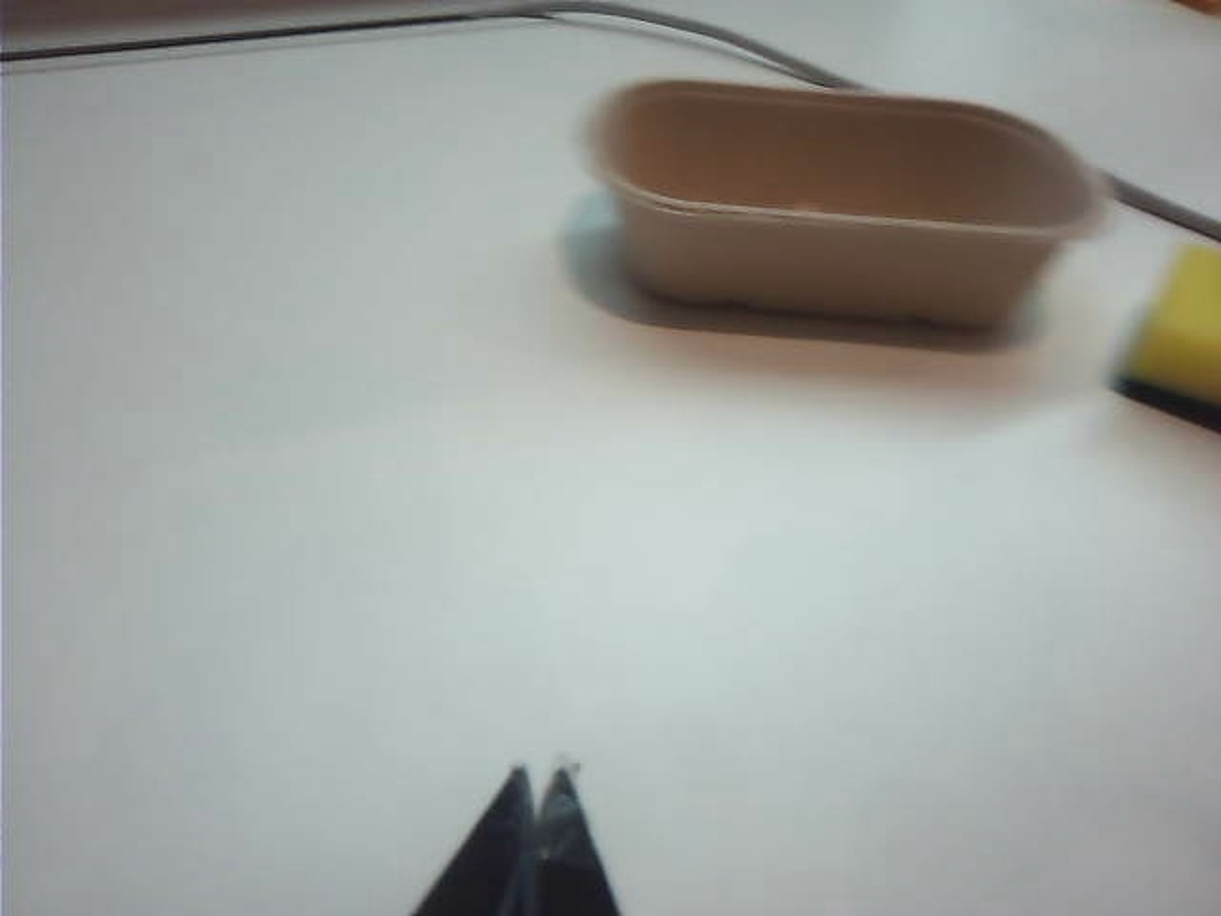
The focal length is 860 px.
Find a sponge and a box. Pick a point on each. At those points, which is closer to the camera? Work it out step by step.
Sponge: at (1183, 329), depth ≈ 28.5 cm
Box: at (842, 199), depth ≈ 37.0 cm
Depths: 28.5 < 37.0
Closer: sponge
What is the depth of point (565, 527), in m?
0.24
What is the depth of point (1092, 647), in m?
0.23
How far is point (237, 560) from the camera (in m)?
0.23
